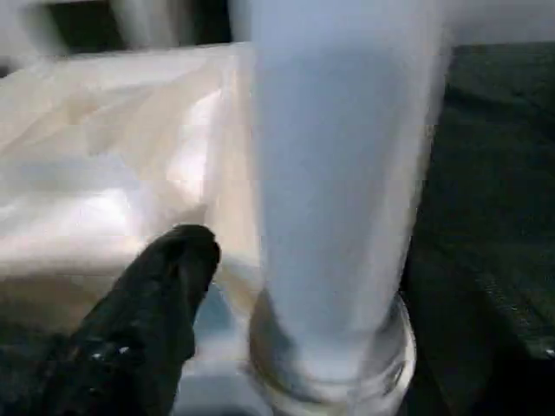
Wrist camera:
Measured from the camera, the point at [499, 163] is 0.276 m away.
